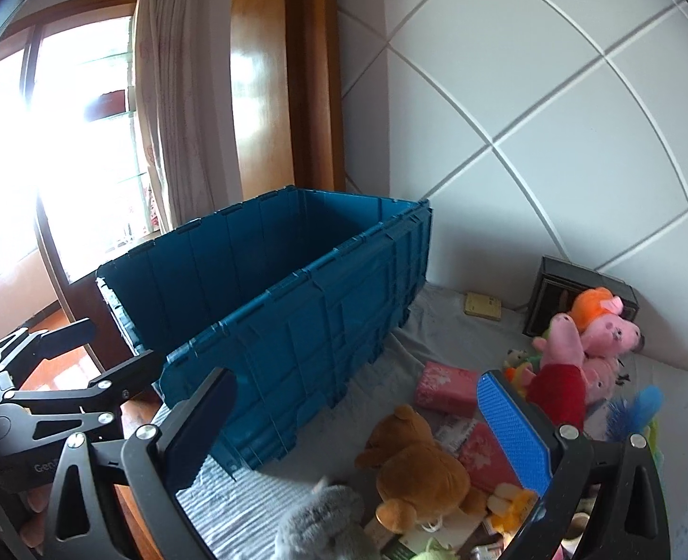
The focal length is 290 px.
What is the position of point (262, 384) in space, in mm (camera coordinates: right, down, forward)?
(-86, 109, 283)

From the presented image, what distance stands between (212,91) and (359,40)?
0.954m

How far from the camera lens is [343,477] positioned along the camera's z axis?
1.258 feet

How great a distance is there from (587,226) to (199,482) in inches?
39.34

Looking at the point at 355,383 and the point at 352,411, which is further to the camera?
the point at 355,383

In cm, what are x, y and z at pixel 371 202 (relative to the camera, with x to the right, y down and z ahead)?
(6.3, -18.2, 66.3)

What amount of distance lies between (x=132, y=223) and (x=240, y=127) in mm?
1085

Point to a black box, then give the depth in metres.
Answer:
(553, 297), 0.543 metres

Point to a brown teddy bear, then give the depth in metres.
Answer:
(416, 464), 0.284 metres

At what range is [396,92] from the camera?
0.692 meters

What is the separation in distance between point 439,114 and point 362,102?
24.7 cm

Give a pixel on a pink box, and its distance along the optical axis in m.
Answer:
(446, 382), 0.477 m

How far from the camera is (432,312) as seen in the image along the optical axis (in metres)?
0.747

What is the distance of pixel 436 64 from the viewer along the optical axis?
586mm

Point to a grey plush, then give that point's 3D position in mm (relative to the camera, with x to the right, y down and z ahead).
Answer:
(322, 520), at (-30, 295, 267)

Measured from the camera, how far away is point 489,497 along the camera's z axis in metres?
0.253

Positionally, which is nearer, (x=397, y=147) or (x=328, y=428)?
(x=328, y=428)

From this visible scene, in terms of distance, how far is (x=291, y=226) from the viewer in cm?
79.3

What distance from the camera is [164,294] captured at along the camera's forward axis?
20.92 inches

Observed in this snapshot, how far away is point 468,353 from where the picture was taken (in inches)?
23.70

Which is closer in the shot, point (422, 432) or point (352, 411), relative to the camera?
point (422, 432)
